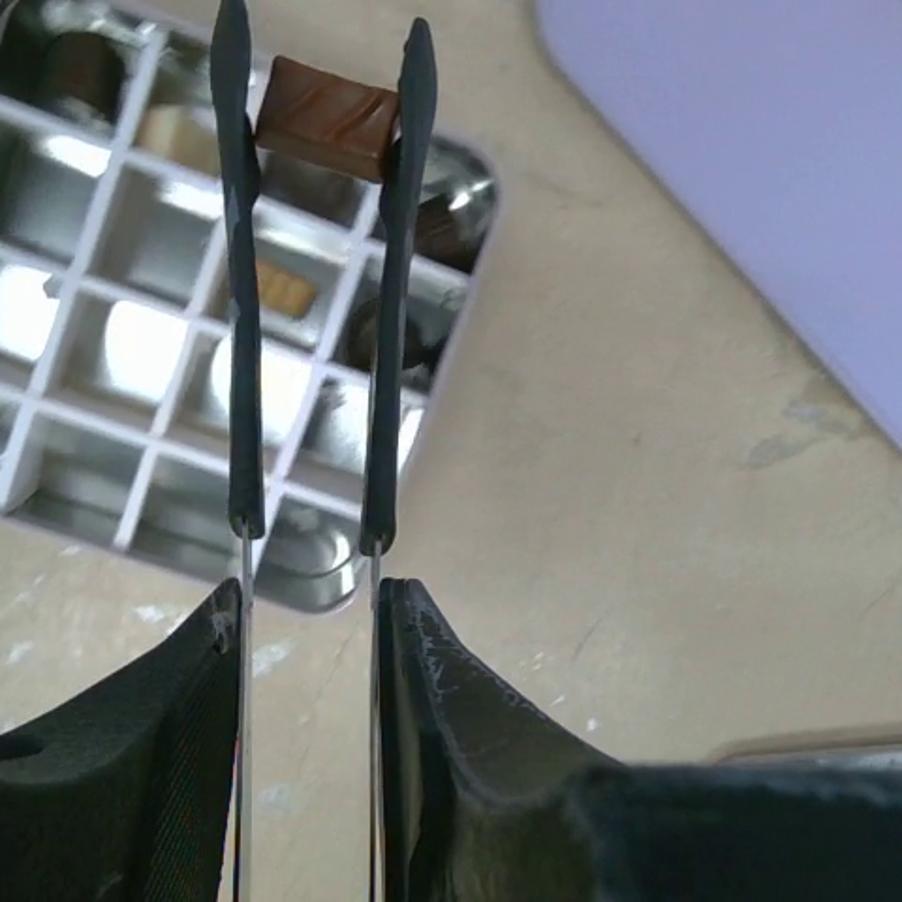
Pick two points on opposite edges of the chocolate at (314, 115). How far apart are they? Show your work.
True size: about 2.6 cm
Edge pixels: (263, 99), (392, 140)
Size in the image = sqrt((392 - 263)^2 + (140 - 99)^2) = 135 px
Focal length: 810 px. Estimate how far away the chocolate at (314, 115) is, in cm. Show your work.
Distance = focal length * true size / size in the image = 810 * 2.6 / 135 = 15.6 cm
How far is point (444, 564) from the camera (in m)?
0.361
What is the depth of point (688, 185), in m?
0.339
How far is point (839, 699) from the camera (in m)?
0.390
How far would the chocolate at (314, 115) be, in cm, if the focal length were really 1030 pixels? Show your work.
Distance = focal length * true size / size in the image = 1030 * 2.6 / 135 = 19.8 cm
